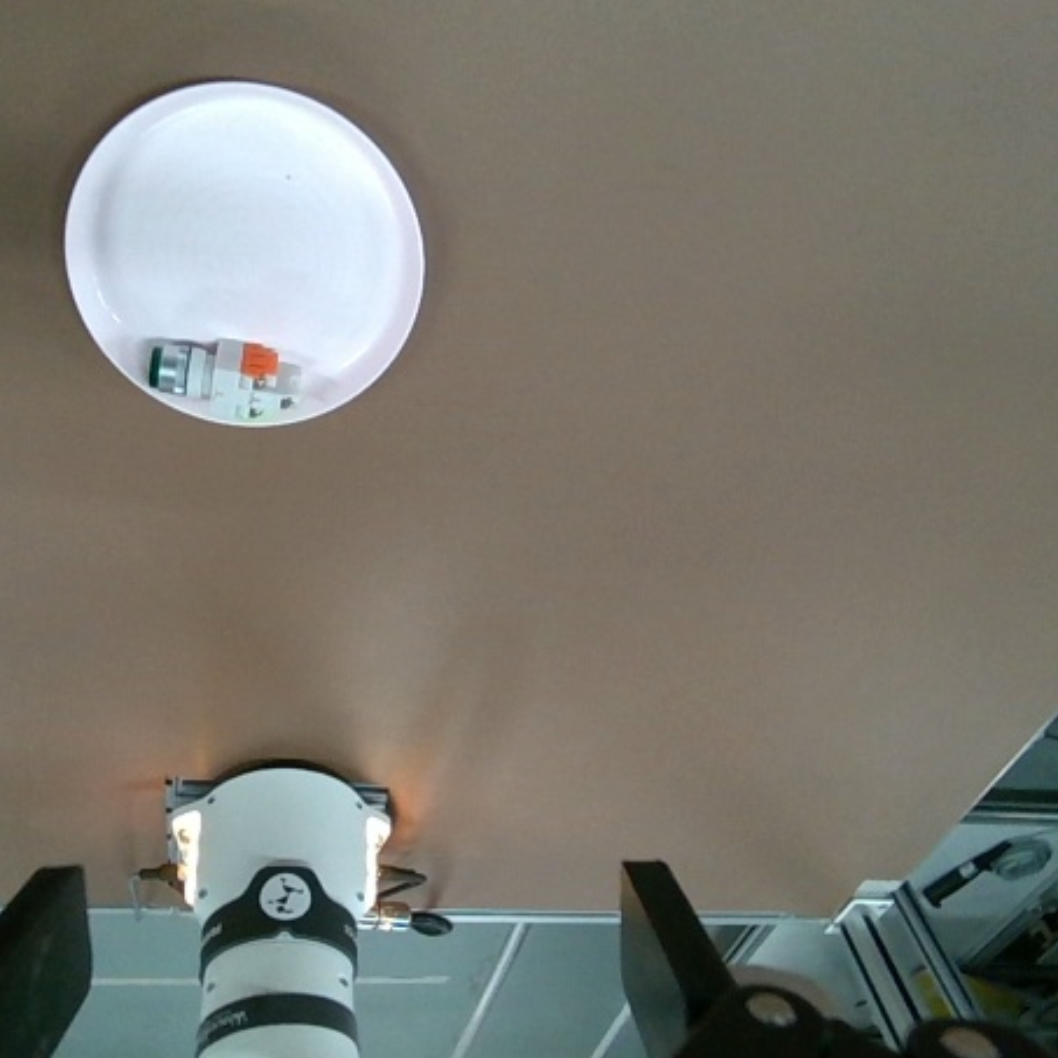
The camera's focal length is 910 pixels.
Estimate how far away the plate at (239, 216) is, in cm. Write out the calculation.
True size ≈ 18.3 cm
Opposite edges: (66, 253), (421, 253)
Apparent size = 421 − 66 = 355 px
Depth = focal length × true size / apparent size = 910 × 18.3 / 355 = 46.9 cm
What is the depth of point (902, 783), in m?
0.846
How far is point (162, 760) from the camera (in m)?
0.734
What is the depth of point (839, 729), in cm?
78.6
